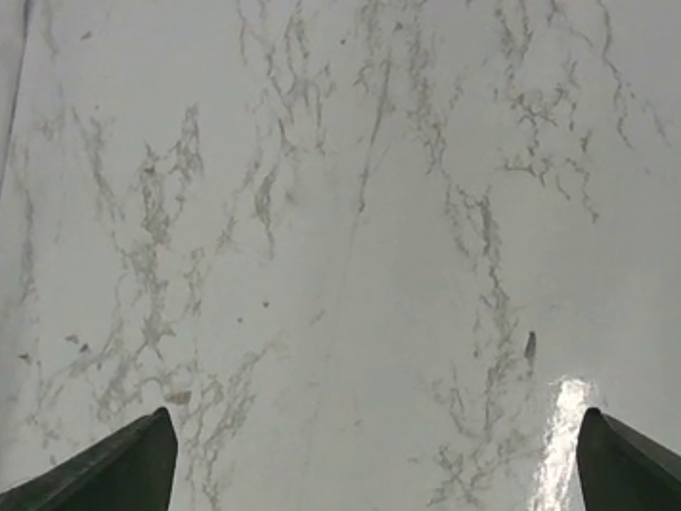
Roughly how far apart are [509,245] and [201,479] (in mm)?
238

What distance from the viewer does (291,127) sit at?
43.9cm

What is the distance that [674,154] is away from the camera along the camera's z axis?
299 millimetres

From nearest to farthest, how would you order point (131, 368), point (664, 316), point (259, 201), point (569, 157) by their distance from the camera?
point (664, 316) → point (569, 157) → point (259, 201) → point (131, 368)

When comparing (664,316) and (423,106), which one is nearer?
(664,316)

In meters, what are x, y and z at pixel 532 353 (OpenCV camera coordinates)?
(0.085, 0.043, 0.324)

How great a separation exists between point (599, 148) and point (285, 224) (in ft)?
0.597

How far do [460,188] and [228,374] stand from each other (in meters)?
0.180

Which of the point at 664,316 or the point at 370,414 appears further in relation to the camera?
the point at 370,414

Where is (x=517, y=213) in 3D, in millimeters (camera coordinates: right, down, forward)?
(81, -19, 339)

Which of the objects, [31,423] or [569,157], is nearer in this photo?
[569,157]

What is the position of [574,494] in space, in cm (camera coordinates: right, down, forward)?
(9.9, 10.0, 30.2)

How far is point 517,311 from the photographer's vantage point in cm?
33.2

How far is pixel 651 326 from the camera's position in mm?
293

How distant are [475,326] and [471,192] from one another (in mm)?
64

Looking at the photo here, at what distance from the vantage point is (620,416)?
0.295 m

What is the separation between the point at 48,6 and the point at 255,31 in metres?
0.252

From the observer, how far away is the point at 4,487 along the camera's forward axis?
1.925 feet

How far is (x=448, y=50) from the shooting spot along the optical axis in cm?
37.7

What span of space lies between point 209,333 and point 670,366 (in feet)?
0.894

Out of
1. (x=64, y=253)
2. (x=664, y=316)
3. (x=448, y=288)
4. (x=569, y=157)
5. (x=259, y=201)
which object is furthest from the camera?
(x=64, y=253)

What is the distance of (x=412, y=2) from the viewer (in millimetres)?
396

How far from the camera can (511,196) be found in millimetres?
343
